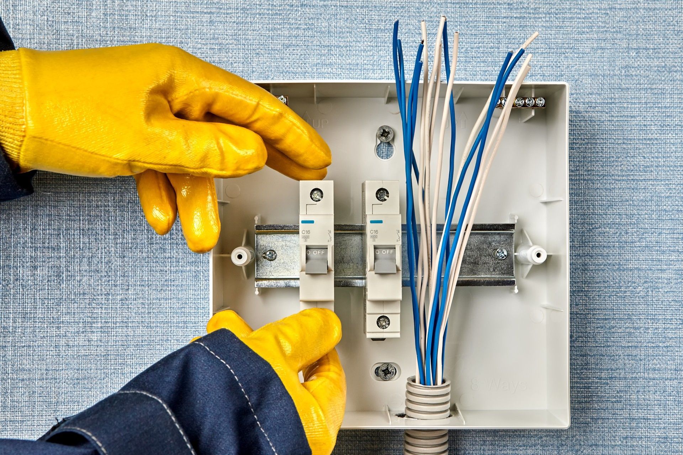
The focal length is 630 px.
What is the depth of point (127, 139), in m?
0.27
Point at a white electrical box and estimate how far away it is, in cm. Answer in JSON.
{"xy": [490, 280], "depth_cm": 33.4}
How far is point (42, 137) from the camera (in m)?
0.27
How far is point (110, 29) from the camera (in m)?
0.36
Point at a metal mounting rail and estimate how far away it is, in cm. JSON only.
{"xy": [354, 256], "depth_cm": 33.7}
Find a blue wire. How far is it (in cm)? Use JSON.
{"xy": [409, 184], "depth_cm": 32.0}
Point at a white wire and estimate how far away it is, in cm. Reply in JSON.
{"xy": [426, 171], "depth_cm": 31.5}
